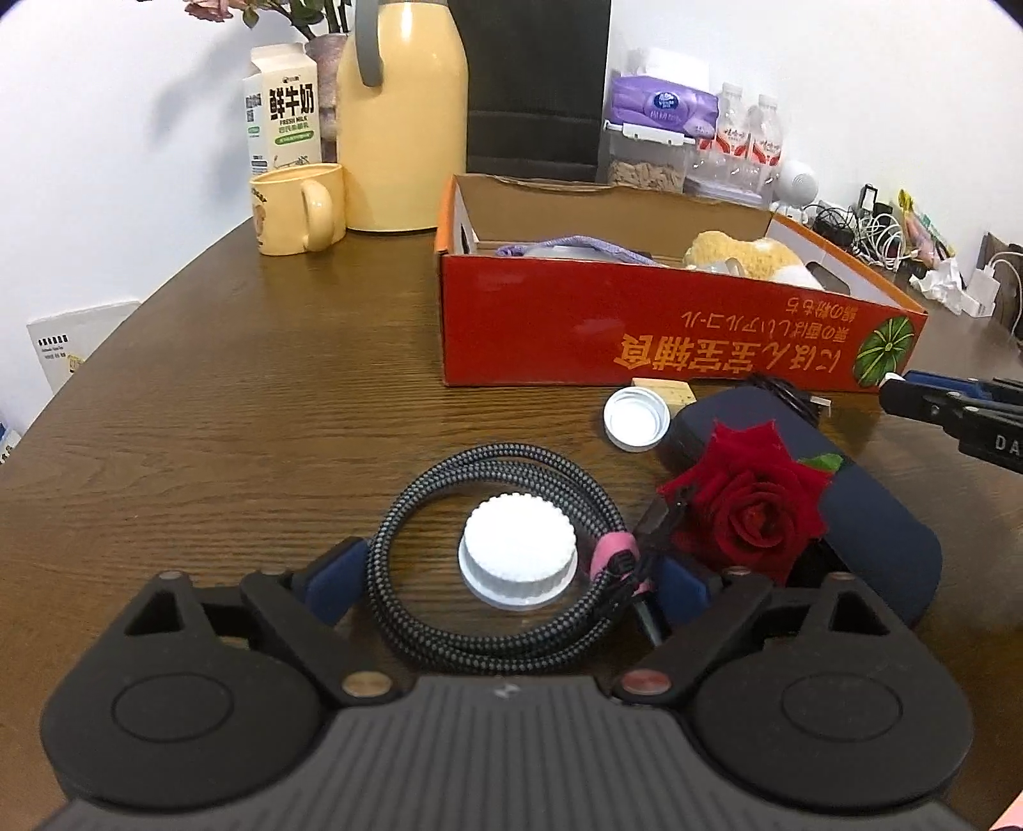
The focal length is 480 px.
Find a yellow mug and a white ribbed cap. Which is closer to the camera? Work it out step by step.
Yellow mug: pixel (296, 203), depth ≈ 37.1 cm
White ribbed cap: pixel (516, 549), depth ≈ 15.0 cm
Comparison: 15.0 < 37.1
Answer: white ribbed cap
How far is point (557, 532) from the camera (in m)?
0.155
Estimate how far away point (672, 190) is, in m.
0.538
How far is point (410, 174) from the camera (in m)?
0.414
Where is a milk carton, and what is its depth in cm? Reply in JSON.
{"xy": [282, 108], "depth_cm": 40.9}
